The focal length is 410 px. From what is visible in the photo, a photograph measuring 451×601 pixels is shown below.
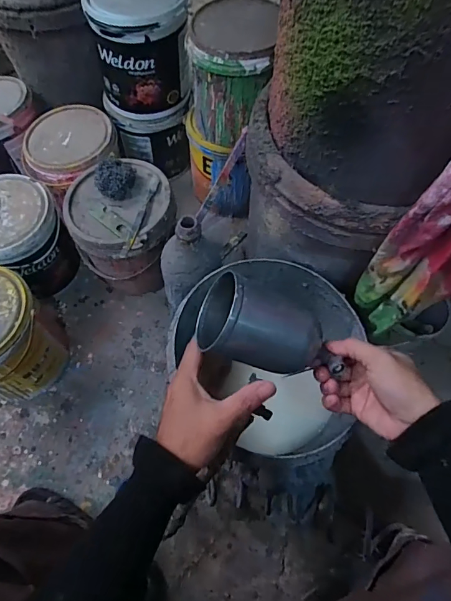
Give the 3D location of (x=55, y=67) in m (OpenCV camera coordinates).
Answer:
(-0.359, -0.491, 0.831)

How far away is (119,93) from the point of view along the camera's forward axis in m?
0.766

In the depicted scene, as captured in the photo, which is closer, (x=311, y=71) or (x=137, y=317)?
(x=311, y=71)

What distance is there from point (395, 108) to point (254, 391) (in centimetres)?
27.2

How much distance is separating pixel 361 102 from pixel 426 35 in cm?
7.4

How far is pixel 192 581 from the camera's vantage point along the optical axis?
655 mm

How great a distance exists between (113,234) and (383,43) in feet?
1.532

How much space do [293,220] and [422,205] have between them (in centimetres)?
17.3

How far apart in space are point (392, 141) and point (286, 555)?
0.634 metres

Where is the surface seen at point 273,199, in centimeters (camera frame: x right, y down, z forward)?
(6.2, -13.3, 54.3)

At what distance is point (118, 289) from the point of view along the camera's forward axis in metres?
0.859

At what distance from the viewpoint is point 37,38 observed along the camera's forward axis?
0.762 metres

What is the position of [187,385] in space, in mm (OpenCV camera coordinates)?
(-35, 76, 370)

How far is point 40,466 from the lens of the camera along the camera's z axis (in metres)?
0.708

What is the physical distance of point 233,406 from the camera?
0.342 meters

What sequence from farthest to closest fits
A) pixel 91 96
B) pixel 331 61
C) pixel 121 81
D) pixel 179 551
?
pixel 91 96 > pixel 121 81 > pixel 179 551 > pixel 331 61

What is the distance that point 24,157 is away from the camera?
77.9cm

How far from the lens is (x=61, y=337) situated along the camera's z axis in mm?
800

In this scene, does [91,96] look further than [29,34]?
Yes

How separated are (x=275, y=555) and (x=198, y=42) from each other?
82.8cm

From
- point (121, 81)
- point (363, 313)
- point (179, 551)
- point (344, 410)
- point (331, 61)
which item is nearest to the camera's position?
point (331, 61)

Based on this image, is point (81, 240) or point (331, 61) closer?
point (331, 61)

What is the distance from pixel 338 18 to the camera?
12.99 inches
